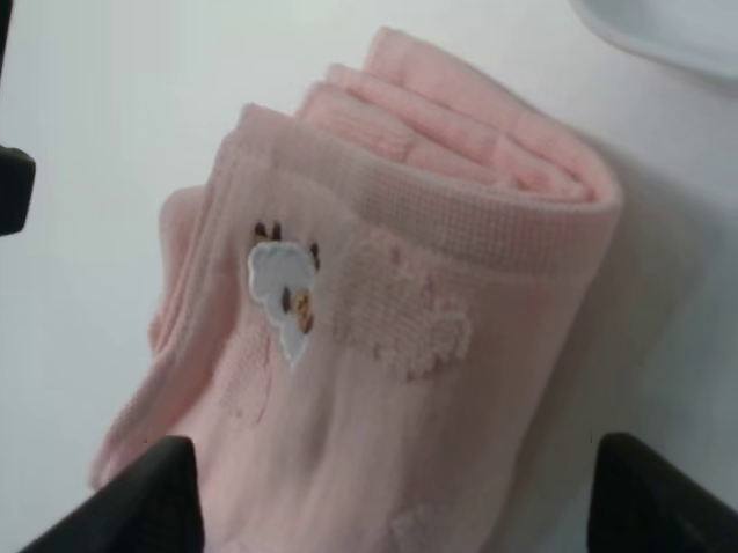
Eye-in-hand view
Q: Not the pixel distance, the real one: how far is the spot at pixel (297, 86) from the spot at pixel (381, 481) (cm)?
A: 12.7 centimeters.
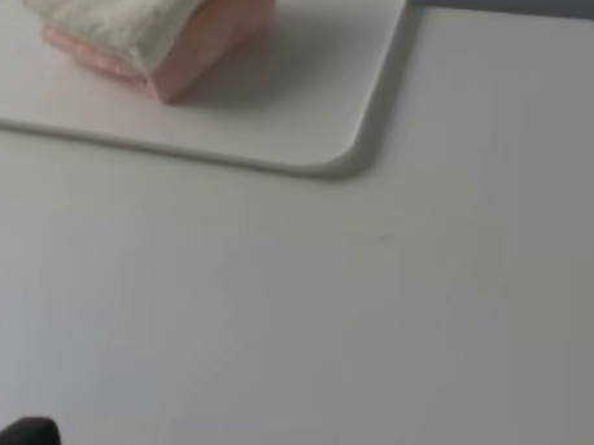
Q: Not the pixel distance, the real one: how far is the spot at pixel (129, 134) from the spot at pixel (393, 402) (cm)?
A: 29.2 centimeters.
